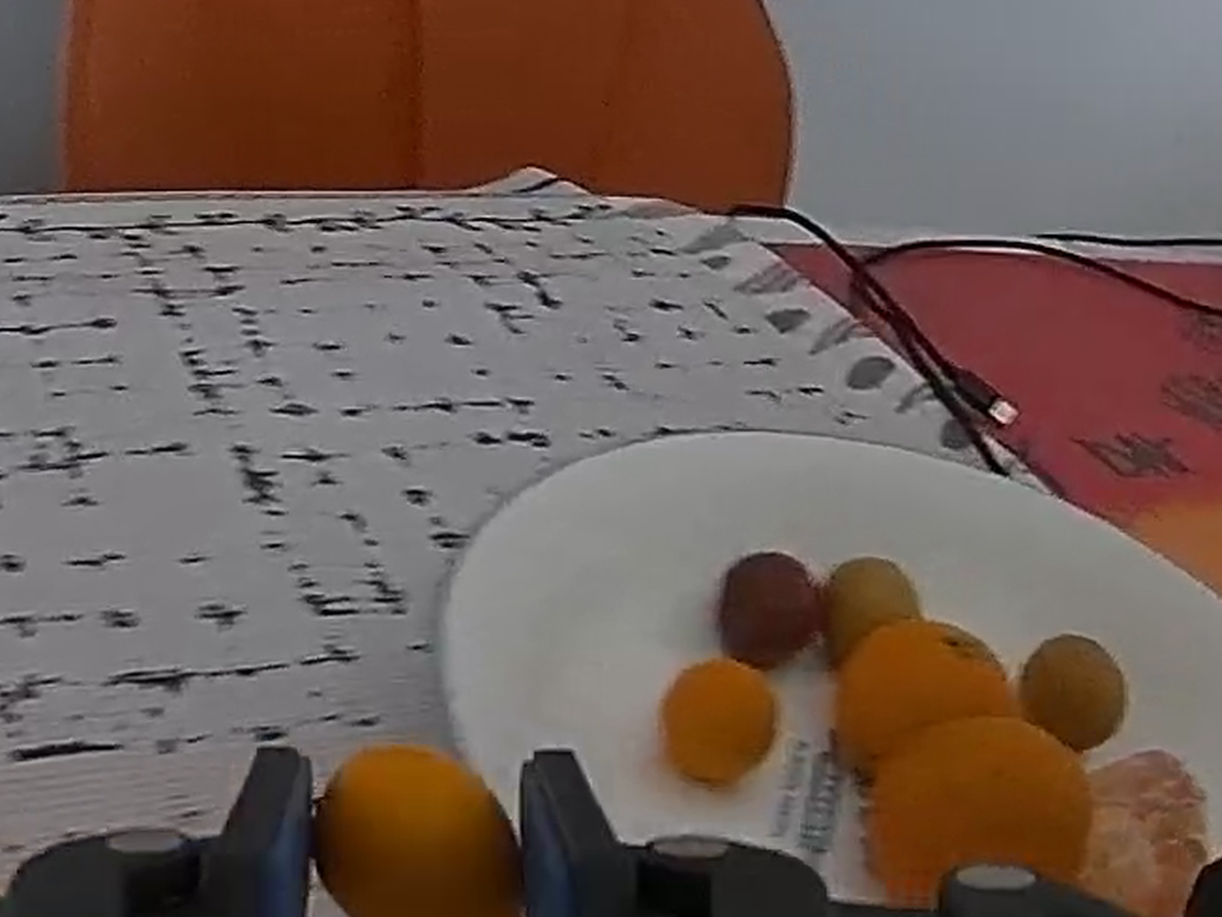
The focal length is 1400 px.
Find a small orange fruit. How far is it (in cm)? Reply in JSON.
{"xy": [720, 724], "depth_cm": 26.7}
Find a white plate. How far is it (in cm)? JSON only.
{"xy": [589, 552], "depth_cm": 30.4}
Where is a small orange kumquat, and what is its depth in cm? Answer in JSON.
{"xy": [417, 852], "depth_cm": 13.1}
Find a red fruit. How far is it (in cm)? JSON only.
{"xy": [765, 602], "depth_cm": 30.5}
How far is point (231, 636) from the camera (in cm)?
30.3
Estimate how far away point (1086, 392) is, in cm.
52.0
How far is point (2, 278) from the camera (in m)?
0.447
